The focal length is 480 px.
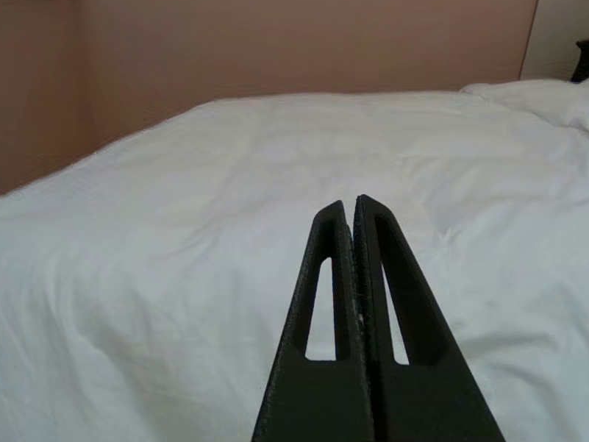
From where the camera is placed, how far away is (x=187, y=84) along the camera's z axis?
8.725ft

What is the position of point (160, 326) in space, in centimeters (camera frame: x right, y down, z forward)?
(-13.5, 10.7, 48.9)

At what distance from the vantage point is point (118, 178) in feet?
2.751

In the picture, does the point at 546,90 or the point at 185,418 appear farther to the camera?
the point at 546,90

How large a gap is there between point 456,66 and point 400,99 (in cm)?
114.3

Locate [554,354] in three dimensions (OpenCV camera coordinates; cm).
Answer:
(25.1, 12.9, 45.0)

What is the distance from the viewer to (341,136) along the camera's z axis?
109.3 centimetres

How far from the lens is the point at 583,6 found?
2408mm

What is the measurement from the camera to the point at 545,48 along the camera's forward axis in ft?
8.244

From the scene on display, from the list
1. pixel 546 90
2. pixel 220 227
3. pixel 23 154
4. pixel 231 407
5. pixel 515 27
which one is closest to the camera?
pixel 231 407

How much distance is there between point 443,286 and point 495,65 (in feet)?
8.223

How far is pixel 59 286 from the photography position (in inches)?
20.51

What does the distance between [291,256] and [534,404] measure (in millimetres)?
279

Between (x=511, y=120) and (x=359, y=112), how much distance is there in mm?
429

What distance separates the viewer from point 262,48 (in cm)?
258.2

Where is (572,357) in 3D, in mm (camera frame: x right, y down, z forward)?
(267, 131, 446)

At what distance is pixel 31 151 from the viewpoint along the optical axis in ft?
7.139

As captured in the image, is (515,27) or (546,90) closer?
(546,90)

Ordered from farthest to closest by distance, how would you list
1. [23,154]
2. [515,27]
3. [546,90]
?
[515,27], [23,154], [546,90]

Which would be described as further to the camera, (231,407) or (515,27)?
(515,27)

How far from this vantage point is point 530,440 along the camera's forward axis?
42.8 centimetres

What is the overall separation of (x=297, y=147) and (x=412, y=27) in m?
1.851

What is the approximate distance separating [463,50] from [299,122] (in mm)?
1681
